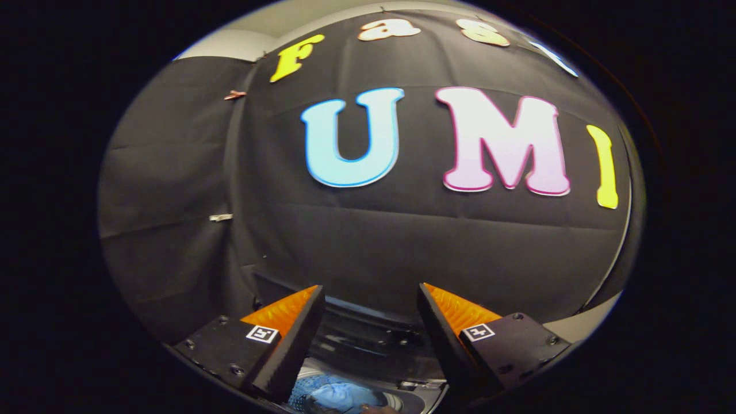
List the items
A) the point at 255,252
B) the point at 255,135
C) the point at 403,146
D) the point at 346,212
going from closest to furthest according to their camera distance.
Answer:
1. the point at 403,146
2. the point at 346,212
3. the point at 255,135
4. the point at 255,252

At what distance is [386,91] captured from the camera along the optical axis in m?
0.42

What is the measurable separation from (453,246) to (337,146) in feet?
1.48

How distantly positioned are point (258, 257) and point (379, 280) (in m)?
0.61

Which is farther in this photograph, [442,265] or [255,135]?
[255,135]

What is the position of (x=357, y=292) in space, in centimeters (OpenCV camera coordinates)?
(-5.1, 29.9, 57.7)

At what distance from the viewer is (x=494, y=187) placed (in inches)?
15.18

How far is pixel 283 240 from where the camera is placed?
66.1cm

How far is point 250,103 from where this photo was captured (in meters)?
0.63

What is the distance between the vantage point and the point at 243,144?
2.218ft

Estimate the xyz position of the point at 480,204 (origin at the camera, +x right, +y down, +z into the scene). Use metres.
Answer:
(0.261, -0.027, 0.407)

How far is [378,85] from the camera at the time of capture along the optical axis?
1.399 ft

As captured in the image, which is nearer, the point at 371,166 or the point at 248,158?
the point at 371,166

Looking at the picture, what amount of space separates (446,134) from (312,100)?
460 millimetres

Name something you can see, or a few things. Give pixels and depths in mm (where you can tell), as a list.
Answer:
- blue garment (339,397)
- black cloth wall (368,241): 528 mm

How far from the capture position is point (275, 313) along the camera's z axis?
0.09 m

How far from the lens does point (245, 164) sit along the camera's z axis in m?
0.69

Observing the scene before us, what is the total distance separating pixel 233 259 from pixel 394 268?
0.77 meters
